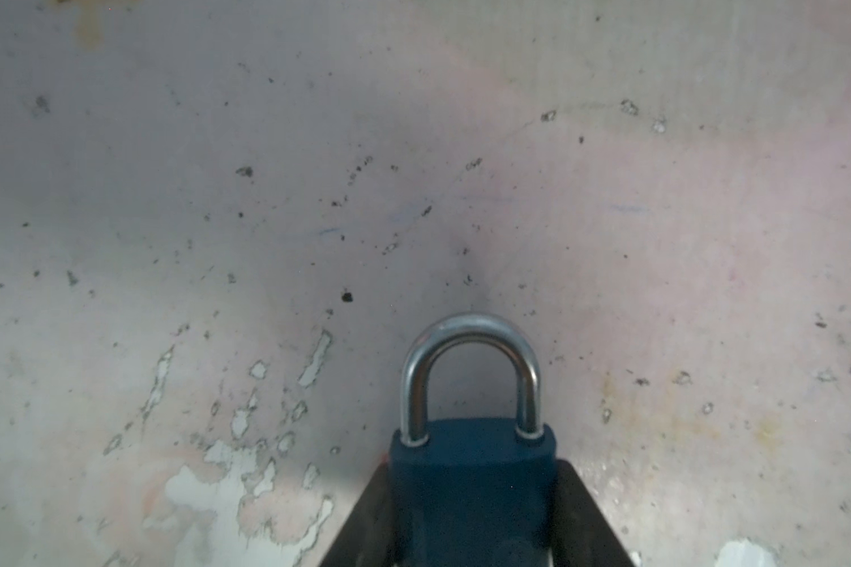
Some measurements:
fingertips to the blue padlock at (471, 481) under 3 cm?
Answer: yes
